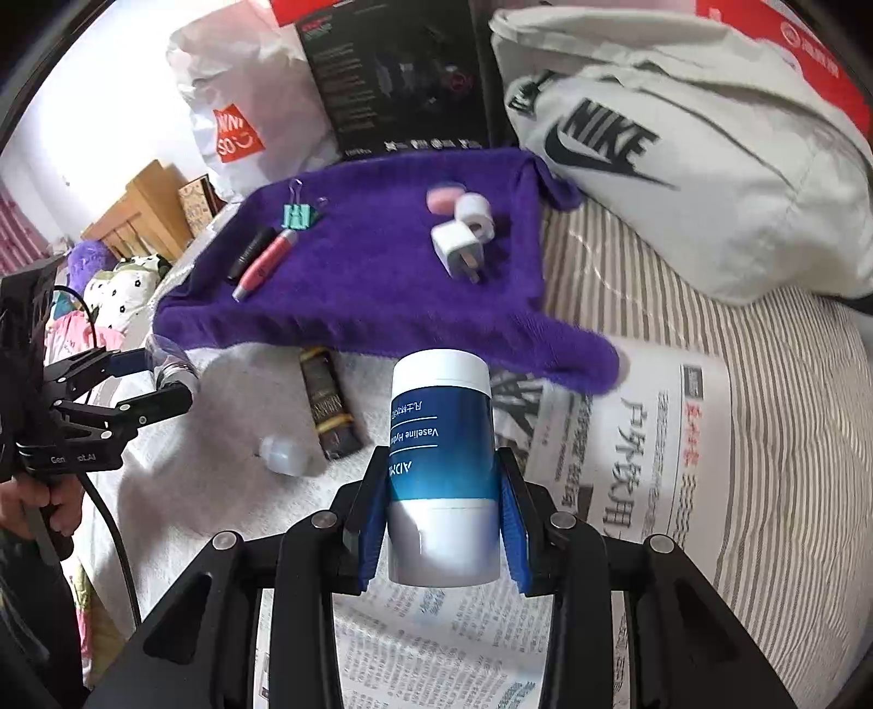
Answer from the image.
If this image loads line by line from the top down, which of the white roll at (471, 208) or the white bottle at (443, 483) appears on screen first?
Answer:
the white roll
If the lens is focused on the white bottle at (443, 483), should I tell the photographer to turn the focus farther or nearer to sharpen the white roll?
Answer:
farther
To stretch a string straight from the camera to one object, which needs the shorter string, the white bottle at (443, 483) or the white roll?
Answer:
the white bottle
